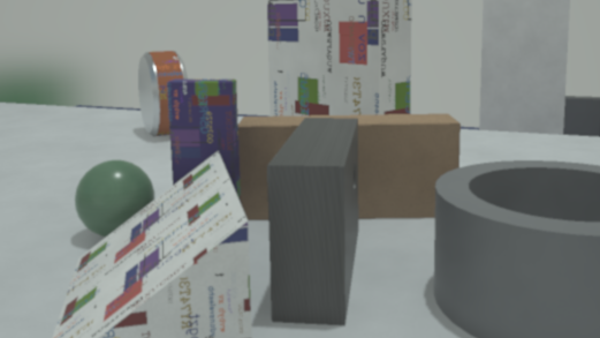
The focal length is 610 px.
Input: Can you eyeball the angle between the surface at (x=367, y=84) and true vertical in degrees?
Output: Around 0°
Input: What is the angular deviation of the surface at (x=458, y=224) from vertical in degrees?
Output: Around 0°
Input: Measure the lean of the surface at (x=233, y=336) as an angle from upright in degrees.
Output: Around 0°
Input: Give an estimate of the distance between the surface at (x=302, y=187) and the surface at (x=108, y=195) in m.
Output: Around 0.134 m
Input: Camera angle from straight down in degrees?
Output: Around 75°
